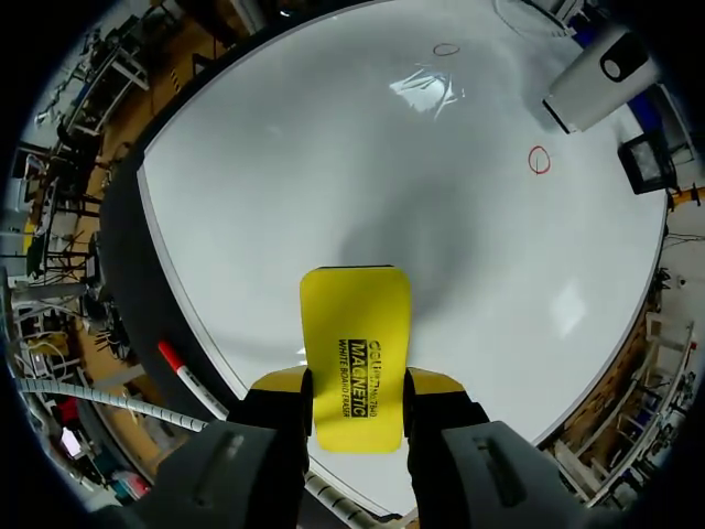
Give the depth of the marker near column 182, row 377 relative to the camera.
I'd estimate 17.2 cm.
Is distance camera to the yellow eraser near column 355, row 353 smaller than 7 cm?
no
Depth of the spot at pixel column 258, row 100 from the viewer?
Roughly 16.6 cm.
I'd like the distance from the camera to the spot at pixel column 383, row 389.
Depth: 9.5 cm.
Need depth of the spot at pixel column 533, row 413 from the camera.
I'd say 15.2 cm.
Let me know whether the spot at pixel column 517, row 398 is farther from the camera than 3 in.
yes
